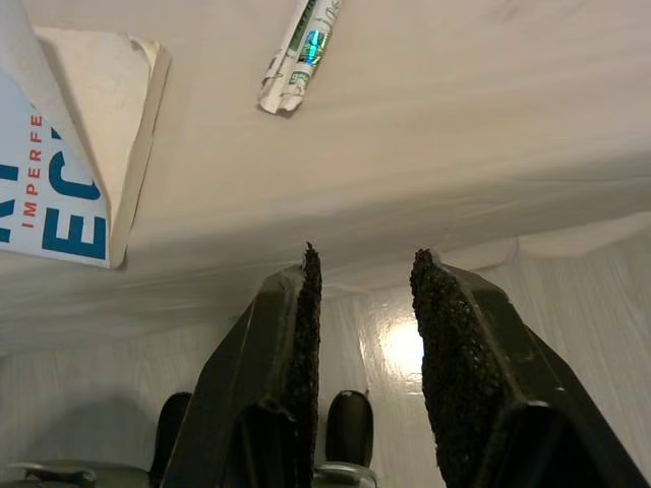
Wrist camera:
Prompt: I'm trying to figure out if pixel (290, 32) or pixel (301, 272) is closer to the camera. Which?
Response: pixel (301, 272)

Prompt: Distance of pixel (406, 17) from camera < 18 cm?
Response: no

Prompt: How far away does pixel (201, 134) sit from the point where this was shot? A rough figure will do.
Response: 25 cm

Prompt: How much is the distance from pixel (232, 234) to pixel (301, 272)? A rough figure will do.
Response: 18 cm

